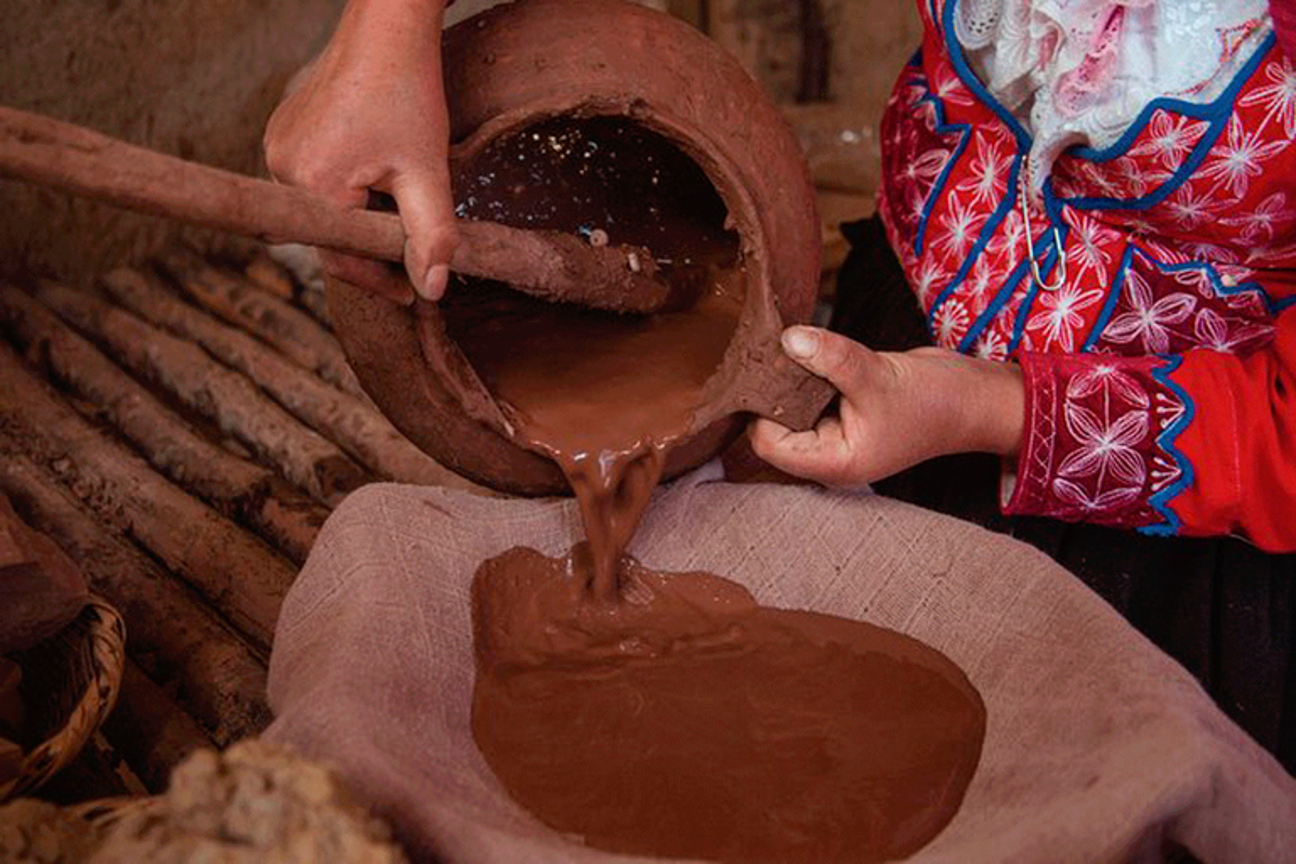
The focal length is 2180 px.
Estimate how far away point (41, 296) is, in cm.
171.9
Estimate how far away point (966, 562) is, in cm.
112.4
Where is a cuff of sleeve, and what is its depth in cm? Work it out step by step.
Pixel: (1096, 441)
Endpoints: (1075, 520), (1116, 358)
Size in pixels = √((1116 − 1075)² + (520 − 358)²) = 167 px
Real size ≈ 9.0 cm
Depth = focal length × real size / size in pixels = 2180 × 9.0 / 167 = 117.5 cm
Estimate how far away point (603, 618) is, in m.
1.150
